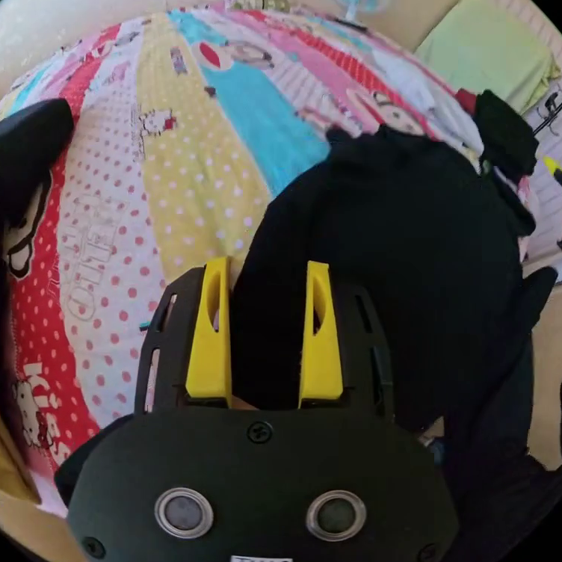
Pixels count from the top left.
**Would you say the spot at pixel (132, 342) sits under 6 cm away from the camera?
1: No
2: Yes**
1: No

**Which is farther from the spot the photo was taken from, the spot at pixel (93, 325) or the spot at pixel (228, 122)?
1: the spot at pixel (93, 325)
2: the spot at pixel (228, 122)**
2: the spot at pixel (228, 122)

**What's the camera depth reading for the spot at pixel (91, 185)?
1: 7 cm
2: 16 cm**
2: 16 cm

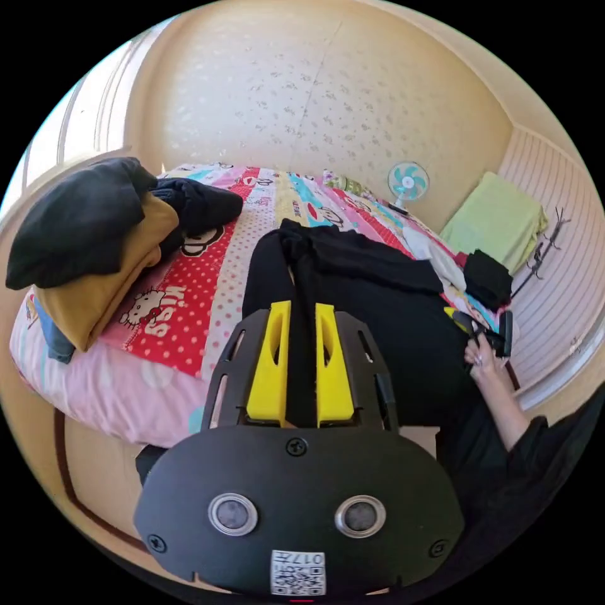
**Would you say the spot at pixel (189, 345) sits under 8 cm away from the camera?
1: No
2: Yes**
1: No

**Which is farther from the spot the photo was taken from, the spot at pixel (346, 409) or the spot at pixel (241, 304)?
1: the spot at pixel (241, 304)
2: the spot at pixel (346, 409)**
1: the spot at pixel (241, 304)

**What's the camera depth reading for the spot at pixel (410, 292)?
1: 28 cm
2: 19 cm
3: 63 cm
4: 42 cm**
4: 42 cm

